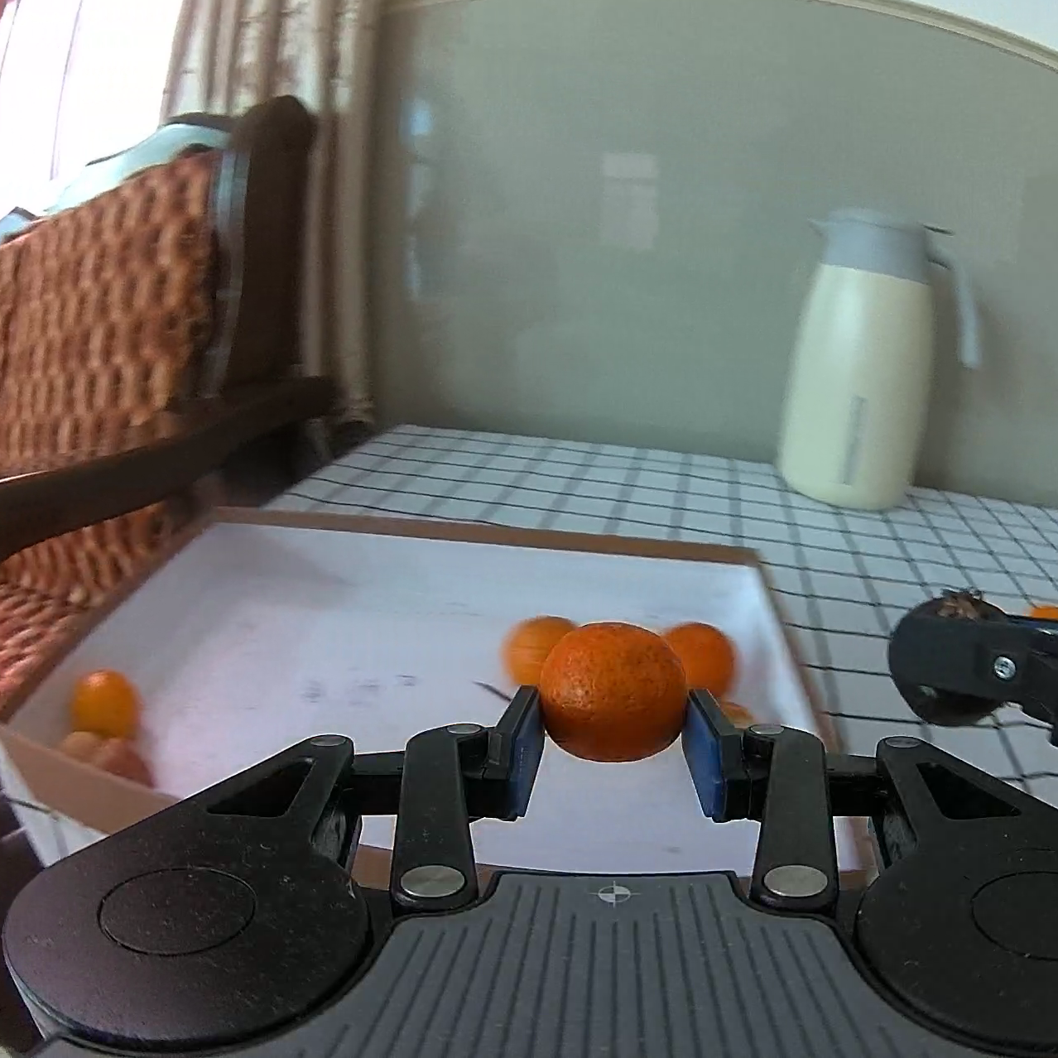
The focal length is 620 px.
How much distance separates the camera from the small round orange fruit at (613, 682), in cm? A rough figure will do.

13 centimeters

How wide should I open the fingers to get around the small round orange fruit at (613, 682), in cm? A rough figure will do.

3 centimeters

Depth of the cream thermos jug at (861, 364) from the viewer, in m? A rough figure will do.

0.48 meters

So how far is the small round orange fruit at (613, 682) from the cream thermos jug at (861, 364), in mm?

446 millimeters

